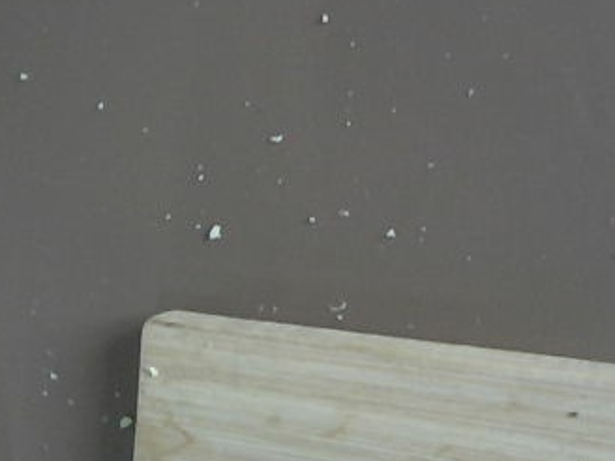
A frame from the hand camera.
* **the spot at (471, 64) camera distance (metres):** 0.251
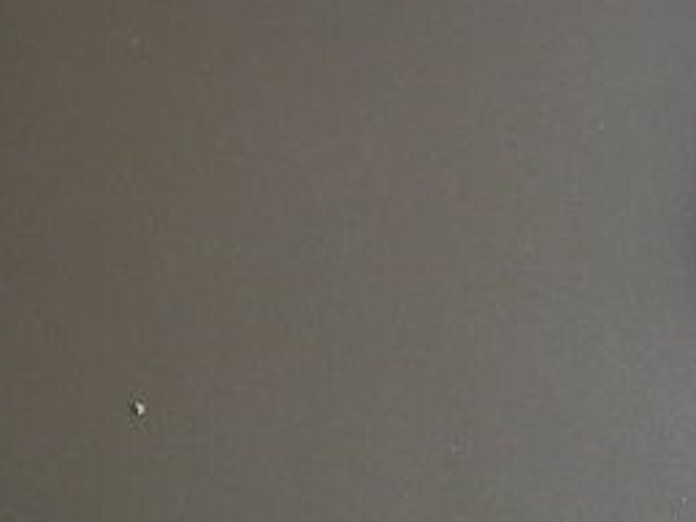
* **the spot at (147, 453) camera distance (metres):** 0.317
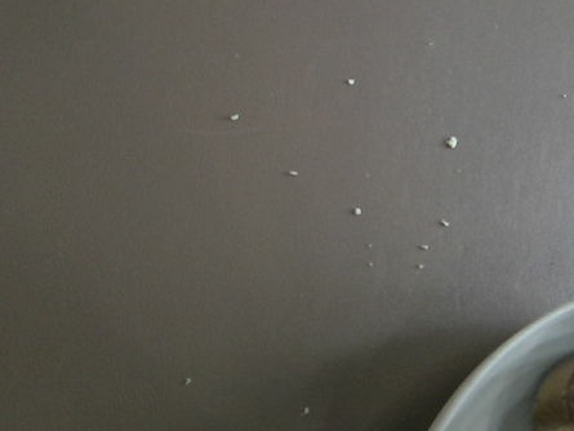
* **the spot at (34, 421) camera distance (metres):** 0.157
